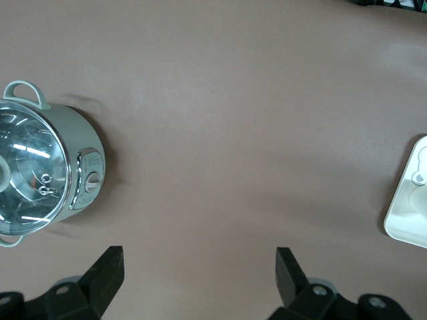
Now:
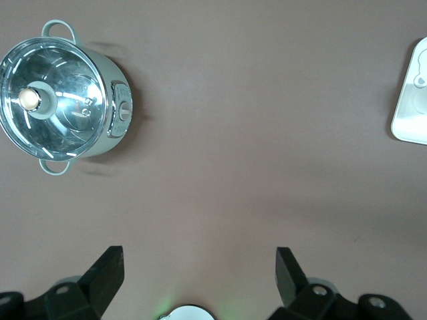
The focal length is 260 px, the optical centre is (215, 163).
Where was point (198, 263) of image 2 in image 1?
out of view
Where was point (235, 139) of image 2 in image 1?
[215, 215]
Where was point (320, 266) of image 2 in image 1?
out of view
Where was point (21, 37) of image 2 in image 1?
out of view
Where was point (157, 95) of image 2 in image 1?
[134, 158]
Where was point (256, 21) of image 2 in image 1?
[249, 94]
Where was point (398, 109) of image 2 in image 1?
[393, 204]
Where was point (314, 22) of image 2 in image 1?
[311, 102]
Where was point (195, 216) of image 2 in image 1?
[164, 290]
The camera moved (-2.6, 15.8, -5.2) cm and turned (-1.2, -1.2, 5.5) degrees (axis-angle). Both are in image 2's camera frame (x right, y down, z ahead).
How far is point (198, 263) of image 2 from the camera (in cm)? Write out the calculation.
In image 1: out of view, so can't triangulate
Depth ≈ 68.4 cm
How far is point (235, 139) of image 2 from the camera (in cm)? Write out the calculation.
In image 1: (215, 215)
Lens distortion: small
With the camera's turn undone = (215, 215) rotated by (1.2, 1.2, -5.5) degrees = (225, 209)
Shift in y = 209 − 139 = 70 px
Pixels from centre = 209 − 163 = 46 px
Depth = (focal length × move down − pixels from centre × move ahead) ÷ shift = (260 × 15.8 − 46 × (-5.2)) ÷ 70 = (4108 − (-239.2)) ÷ 70 = 4347.2 ÷ 70 = 62.1 cm
